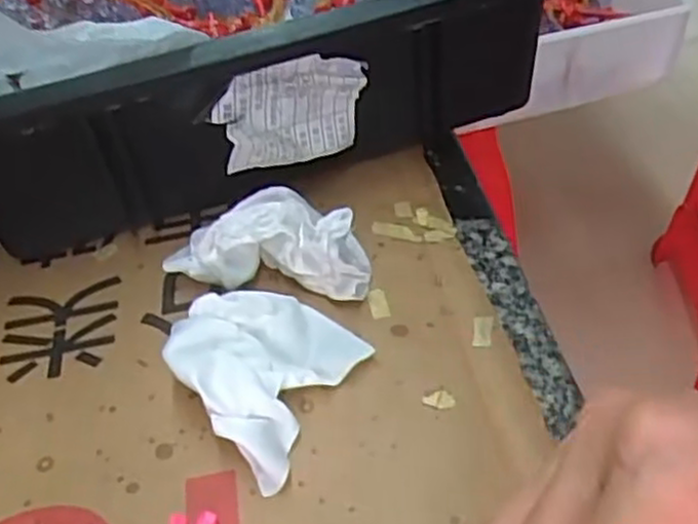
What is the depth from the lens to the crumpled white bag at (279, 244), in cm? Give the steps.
Edges: (163, 262), (370, 282)
Real size across the line of sight ≈ 9.1 cm
Size in pixels = √((370 − 163)² + (282 − 262)²) = 208 px
Focal length ≈ 780 px
Distance from the camera = focal length × real size ÷ size in pixels = 780 × 9.1 ÷ 208 = 34.1 cm
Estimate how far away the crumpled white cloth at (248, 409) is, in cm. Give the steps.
Edges: (366, 342), (262, 496)
Real size across the line of sight ≈ 7.3 cm
Size in pixels = √((366 − 262)² + (496 − 342)²) = 186 px
Distance from the camera = focal length × real size ÷ size in pixels = 780 × 7.3 ÷ 186 = 30.6 cm
